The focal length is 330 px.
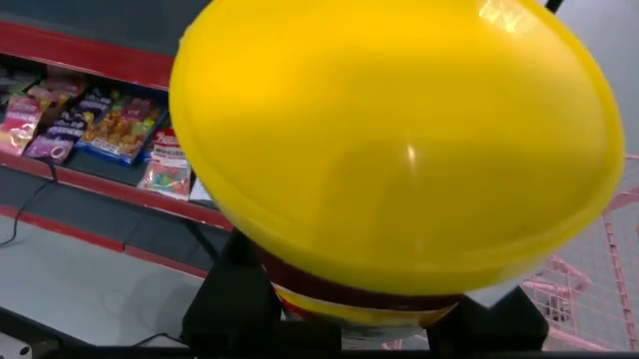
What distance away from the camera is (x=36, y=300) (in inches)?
42.51

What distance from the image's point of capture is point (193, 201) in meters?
0.740

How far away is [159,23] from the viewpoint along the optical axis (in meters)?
0.403

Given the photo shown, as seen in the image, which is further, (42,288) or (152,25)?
(42,288)

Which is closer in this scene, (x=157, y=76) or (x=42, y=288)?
(x=157, y=76)

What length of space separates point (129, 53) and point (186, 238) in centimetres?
82.7

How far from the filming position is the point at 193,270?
1068 millimetres

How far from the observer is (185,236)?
1100 millimetres

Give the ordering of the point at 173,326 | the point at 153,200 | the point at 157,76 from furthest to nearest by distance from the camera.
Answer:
the point at 173,326 → the point at 153,200 → the point at 157,76

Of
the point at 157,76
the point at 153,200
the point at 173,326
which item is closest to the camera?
the point at 157,76

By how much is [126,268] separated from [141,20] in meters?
0.973

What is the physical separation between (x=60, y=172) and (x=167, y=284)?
1.620ft

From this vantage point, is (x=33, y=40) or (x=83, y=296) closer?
(x=33, y=40)

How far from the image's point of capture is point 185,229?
1109 millimetres

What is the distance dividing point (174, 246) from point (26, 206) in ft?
1.860

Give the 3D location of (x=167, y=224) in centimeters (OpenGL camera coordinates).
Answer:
(-51.7, -15.0, -112.1)

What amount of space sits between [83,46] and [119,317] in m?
0.960

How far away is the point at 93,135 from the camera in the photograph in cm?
79.7

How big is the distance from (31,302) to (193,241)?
0.557 metres

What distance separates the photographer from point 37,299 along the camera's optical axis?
3.548 feet

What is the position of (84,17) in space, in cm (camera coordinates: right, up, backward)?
(-29.6, 20.7, -41.3)

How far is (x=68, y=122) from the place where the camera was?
0.842 metres

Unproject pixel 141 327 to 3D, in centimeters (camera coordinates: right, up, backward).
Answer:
(-56.0, -46.3, -103.7)
